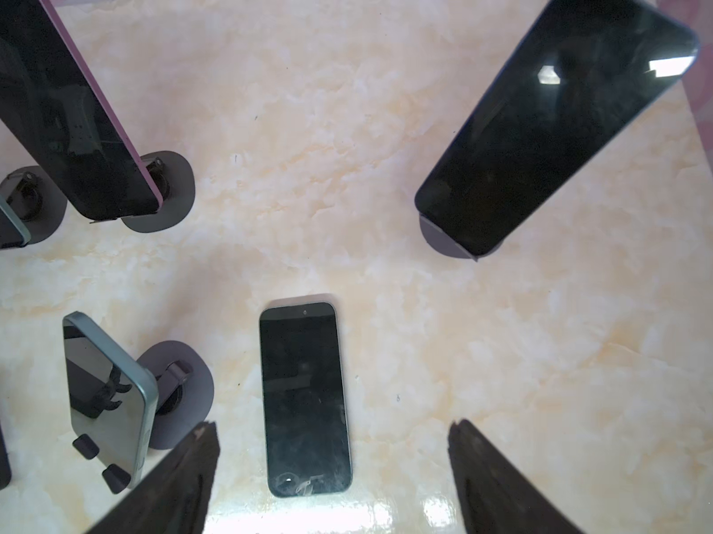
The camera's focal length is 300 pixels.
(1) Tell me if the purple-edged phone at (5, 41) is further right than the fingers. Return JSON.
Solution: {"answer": false}
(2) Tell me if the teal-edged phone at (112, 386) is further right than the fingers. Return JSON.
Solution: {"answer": false}
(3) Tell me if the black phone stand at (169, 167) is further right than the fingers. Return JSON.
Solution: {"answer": false}
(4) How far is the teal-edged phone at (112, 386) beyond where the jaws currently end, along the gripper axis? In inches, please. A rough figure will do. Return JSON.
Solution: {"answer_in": 3}
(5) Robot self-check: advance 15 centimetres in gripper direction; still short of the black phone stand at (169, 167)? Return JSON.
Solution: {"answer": true}
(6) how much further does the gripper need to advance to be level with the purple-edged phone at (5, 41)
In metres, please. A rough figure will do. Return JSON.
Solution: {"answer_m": 0.15}
